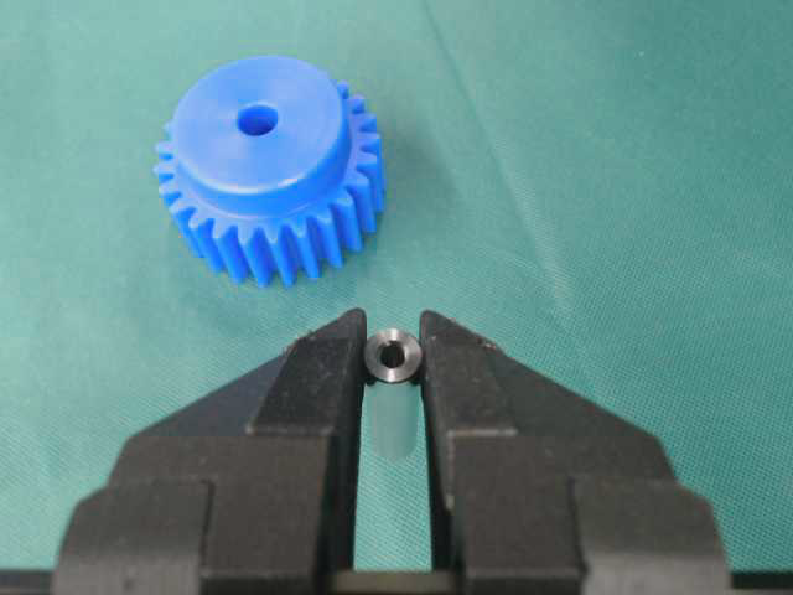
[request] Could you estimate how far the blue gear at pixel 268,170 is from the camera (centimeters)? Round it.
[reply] 26
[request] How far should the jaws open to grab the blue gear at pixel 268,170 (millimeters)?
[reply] 76
